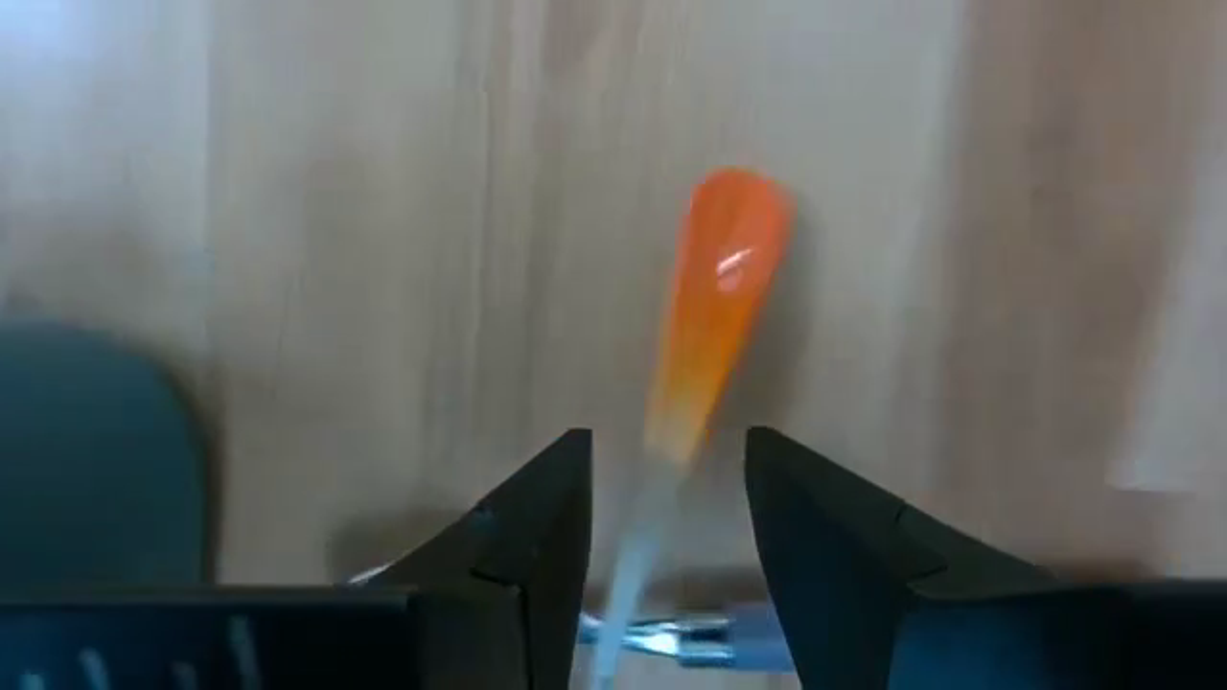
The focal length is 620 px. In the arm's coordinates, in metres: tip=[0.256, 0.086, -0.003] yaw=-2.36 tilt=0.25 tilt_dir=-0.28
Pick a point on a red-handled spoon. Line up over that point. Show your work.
Red-handled spoon: at (714, 288)
Spot straight below the gripper: (676, 446)
Error right in the picture ≈ 0.006 m
Error up in the picture ≈ 0.030 m
Picture right, in the arm's axes = (cos(yaw), sin(yaw)) = (cos(-2.36), sin(-2.36)) = (-0.710, -0.704)
Picture up, in the arm's axes = (-sin(yaw), cos(yaw)) = (0.704, -0.710)
Move = error right × picture right + error up × picture up = 0.006 × (-0.710, -0.704) + 0.030 × (0.704, -0.710) = (0.017, -0.026) m
New position = tip + move = (0.256, 0.086) + (0.017, -0.026) = (0.273, 0.060) m
Distance to move = √(0.017² + (-0.026)²) = 0.031 m
Lined up before the move (within 0.02 m)? 0.031 ≥ 0.02, so no
